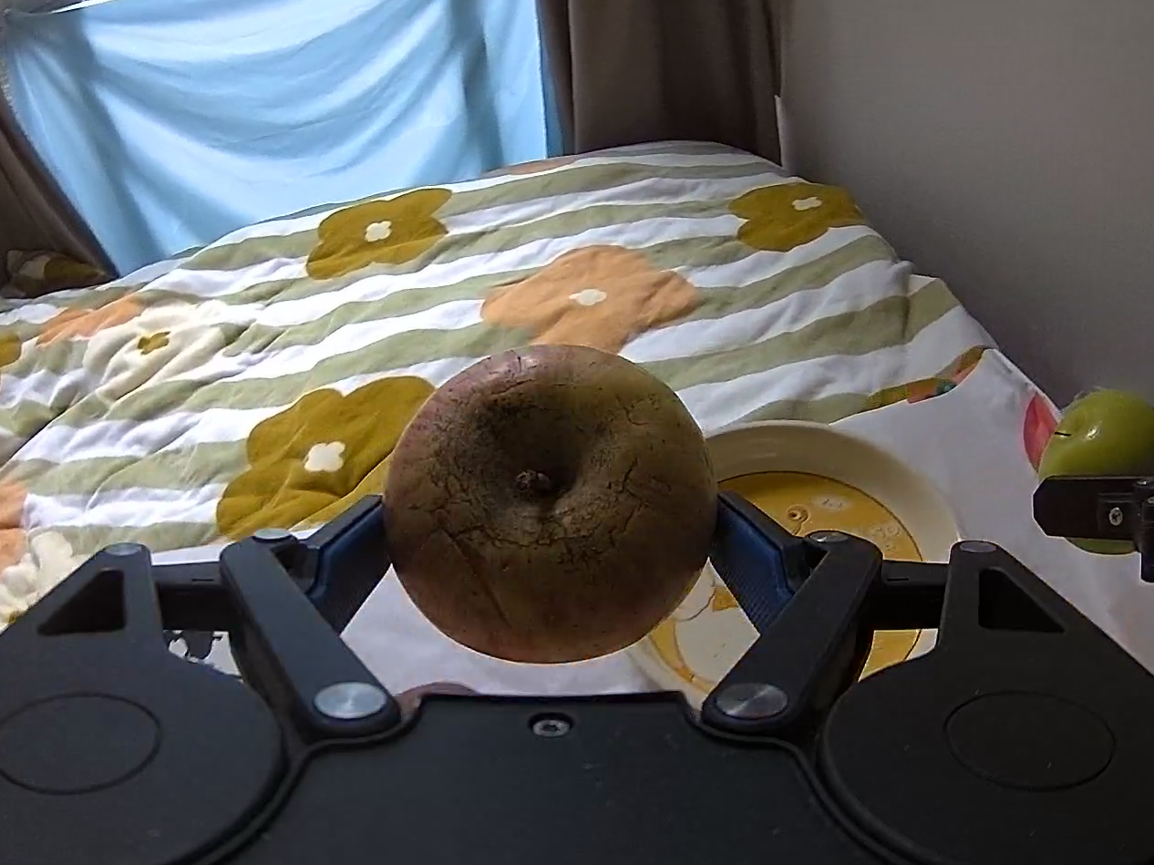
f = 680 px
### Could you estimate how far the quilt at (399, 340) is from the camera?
92.2cm.

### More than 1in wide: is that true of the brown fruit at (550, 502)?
Yes.

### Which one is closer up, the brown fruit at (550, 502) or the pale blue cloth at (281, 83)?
The brown fruit.

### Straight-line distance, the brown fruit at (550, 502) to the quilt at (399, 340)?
82.7cm.

